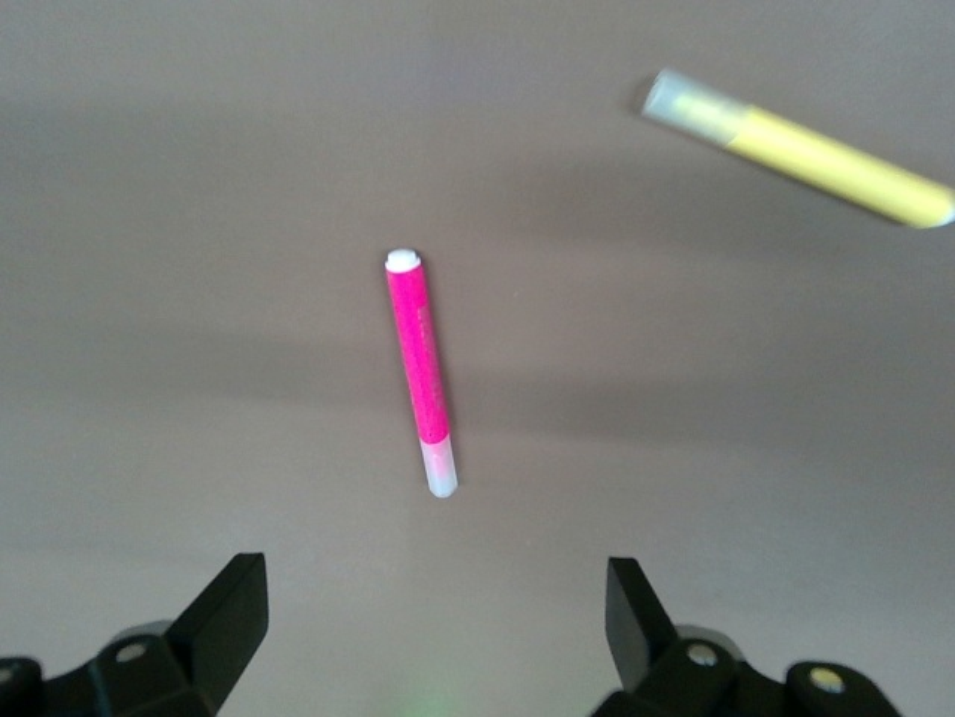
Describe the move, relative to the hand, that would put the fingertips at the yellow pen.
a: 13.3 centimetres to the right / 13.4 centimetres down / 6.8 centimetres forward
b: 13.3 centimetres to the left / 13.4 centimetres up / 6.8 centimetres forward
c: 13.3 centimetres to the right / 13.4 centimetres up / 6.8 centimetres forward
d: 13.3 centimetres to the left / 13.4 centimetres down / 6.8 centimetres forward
c: 13.3 centimetres to the right / 13.4 centimetres up / 6.8 centimetres forward
